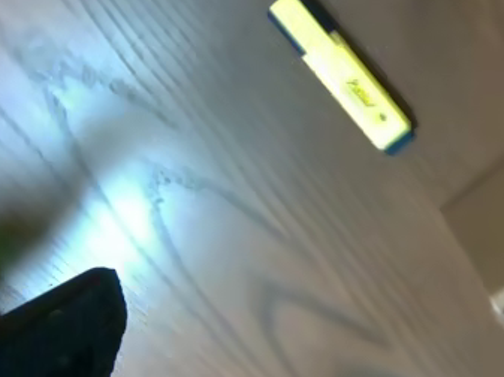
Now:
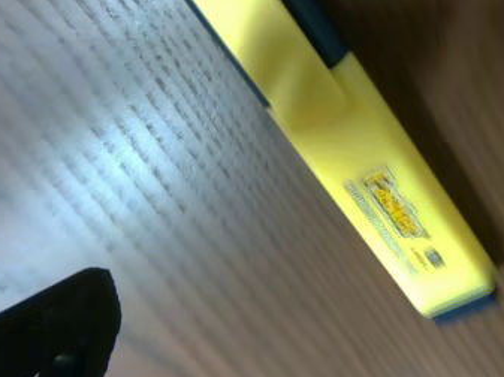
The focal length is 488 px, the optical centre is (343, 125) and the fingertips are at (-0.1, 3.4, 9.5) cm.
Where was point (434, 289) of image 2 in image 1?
[384, 133]
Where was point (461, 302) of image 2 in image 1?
[397, 139]
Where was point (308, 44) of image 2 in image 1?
[320, 27]
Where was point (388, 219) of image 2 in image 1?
[358, 98]
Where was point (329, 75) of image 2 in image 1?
[329, 39]
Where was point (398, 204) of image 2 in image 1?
[362, 91]
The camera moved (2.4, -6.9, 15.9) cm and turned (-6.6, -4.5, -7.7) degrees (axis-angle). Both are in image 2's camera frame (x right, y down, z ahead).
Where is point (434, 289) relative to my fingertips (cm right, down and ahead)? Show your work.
Match in image 1: (384, 133)
Lens distortion: small
Without the rotation = (384, 133) rotated by (6.6, 4.5, 7.7) degrees = (425, 85)
Shift in y = 85 − 289 = -204 px
Pixels from centre = 85 − 125 = -40 px
Depth = (focal length × move down − pixels from centre × move ahead) ÷ shift = (488 × (-6.9) − (-40) × 15.9) ÷ (-204) = (-3367.2 − (-636)) ÷ (-204) = -2731.2 ÷ (-204) = 13.4 cm
Right of the camera = (x − centre x) × depth ÷ focal length = (434 − 343) × 13.4 ÷ 488 = 2.5 cm
Down from the camera = (y − centre y) × depth ÷ focal length = (289 − 125) × 13.4 ÷ 488 = 4.5 cm
Offset = (right, down, depth) − fingertips = (2.5, 4.5, 13.4) − (-0.1, 3.4, 9.5) = (2.6, 1.1, 3.9) cm
Between the fingers? no
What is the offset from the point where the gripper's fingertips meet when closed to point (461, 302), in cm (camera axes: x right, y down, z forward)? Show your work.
Match in image 1: (397, 139)
Lens distortion: small
Without the rotation = (397, 139) rotated by (6.6, 4.5, 7.7) degrees = (438, 92)
Shift in y = 92 − 302 = -210 px
Pixels from centre = 92 − 125 = -33 px
Depth = (focal length × move down − pixels from centre × move ahead) ÷ shift = (488 × (-6.9) − (-33) × 15.9) ÷ (-210) = (-3367.2 − (-524.7)) ÷ (-210) = -2842.5 ÷ (-210) = 13.5 cm
Right of the camera = (x − centre x) × depth ÷ focal length = (461 − 343) × 13.5 ÷ 488 = 3.3 cm
Down from the camera = (y − centre y) × depth ÷ focal length = (302 − 125) × 13.5 ÷ 488 = 4.9 cm
Offset = (right, down, depth) − fingertips = (3.3, 4.9, 13.5) − (-0.1, 3.4, 9.5) = (3.4, 1.5, 4.0) cm
Between the fingers? no
